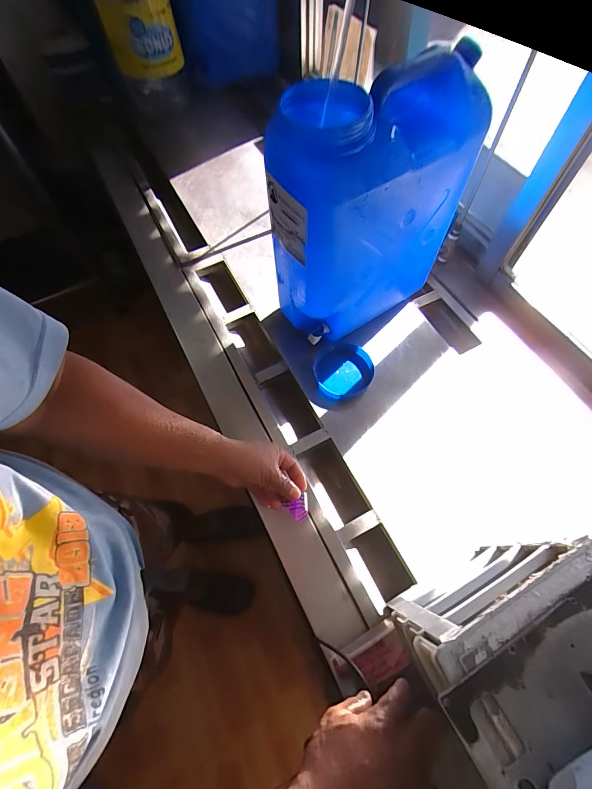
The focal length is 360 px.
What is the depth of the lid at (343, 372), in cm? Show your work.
Edges: (313, 371), (374, 371)
Actual size ~ 12.9 cm
Size in pixels = 374 - 313 = 61 px
Distance from the camera = focal length * actual size / size in pixels = 360 * 12.9 / 61 = 76.1 cm
